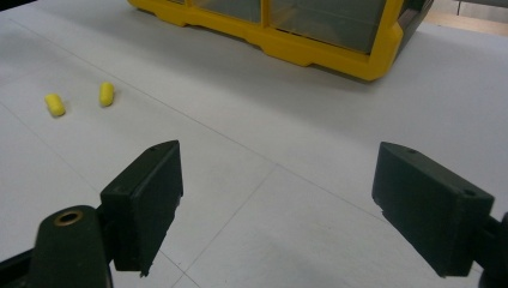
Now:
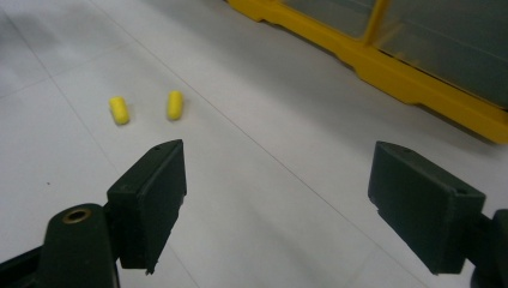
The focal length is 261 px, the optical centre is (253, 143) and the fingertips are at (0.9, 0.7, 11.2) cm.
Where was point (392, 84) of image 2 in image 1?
[291, 53]
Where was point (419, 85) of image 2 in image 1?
[308, 48]
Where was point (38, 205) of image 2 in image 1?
out of view
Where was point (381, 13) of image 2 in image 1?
[269, 0]
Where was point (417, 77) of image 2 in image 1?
[306, 43]
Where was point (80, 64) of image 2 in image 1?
[18, 77]
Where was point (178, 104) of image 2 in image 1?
[109, 92]
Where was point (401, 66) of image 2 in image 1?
[295, 37]
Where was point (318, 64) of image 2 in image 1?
[233, 50]
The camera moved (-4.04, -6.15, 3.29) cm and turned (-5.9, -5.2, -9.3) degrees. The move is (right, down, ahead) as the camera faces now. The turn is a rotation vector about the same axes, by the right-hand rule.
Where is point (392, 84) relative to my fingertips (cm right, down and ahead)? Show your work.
Match in image 1: (291, 53)
Lens distortion: small
With the camera's turn undone = (291, 53) rotated by (5.9, 5.2, 9.3) degrees = (335, 29)
Shift in x = 335 - 392 = -57 px
Pixels from centre = 335 - 253 = 82 px
Depth = (focal length × move right - pixels from centre × move ahead) / shift = (261 × (-4.04) - 82 × 3.29) / (-57) = (-1054.44 - 269.78) / (-57) = -1324.22 / (-57) = 23.2 cm
Right of the camera = (x - centre x) × depth / focal length = (392 - 253) × 23.2 / 261 = 12.4 cm
Down from the camera = (y - centre y) × depth / focal length = (84 - 143) × 23.2 / 261 = -5.2 cm
Offset = (right, down, depth) - fingertips = (12.4, -5.2, 23.2) - (0.9, 0.7, 11.2) = (11.5, -5.9, 12.0) cm
If I closed now, would that point be between the fingertips? no
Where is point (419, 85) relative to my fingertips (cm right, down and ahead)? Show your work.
Match in image 1: (308, 48)
Lens distortion: small
With the camera's turn undone = (308, 48) rotated by (5.9, 5.2, 9.3) degrees = (354, 26)
Shift in x = 354 - 419 = -65 px
Pixels from centre = 354 - 253 = 101 px
Depth = (focal length × move right - pixels from centre × move ahead) / shift = (261 × (-4.04) - 101 × 3.29) / (-65) = (-1054.44 - 332.29) / (-65) = -1386.73 / (-65) = 21.3 cm
Right of the camera = (x - centre x) × depth / focal length = (419 - 253) × 21.3 / 261 = 13.5 cm
Down from the camera = (y - centre y) × depth / focal length = (85 - 143) × 21.3 / 261 = -4.7 cm
Offset = (right, down, depth) - fingertips = (13.5, -4.7, 21.3) - (0.9, 0.7, 11.2) = (12.6, -5.4, 10.1) cm
If I closed now, would that point be between the fingertips? no
